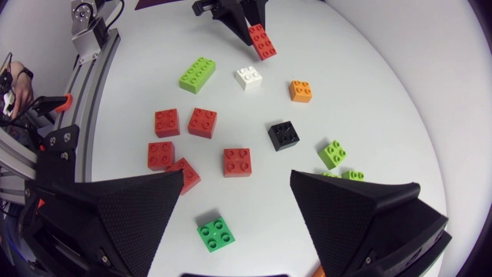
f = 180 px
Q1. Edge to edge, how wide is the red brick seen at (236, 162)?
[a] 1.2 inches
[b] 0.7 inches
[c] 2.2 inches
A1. a

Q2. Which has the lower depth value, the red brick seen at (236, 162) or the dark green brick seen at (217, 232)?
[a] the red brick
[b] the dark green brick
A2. b

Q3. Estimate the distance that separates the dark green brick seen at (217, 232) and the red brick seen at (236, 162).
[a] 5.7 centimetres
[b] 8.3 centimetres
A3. b

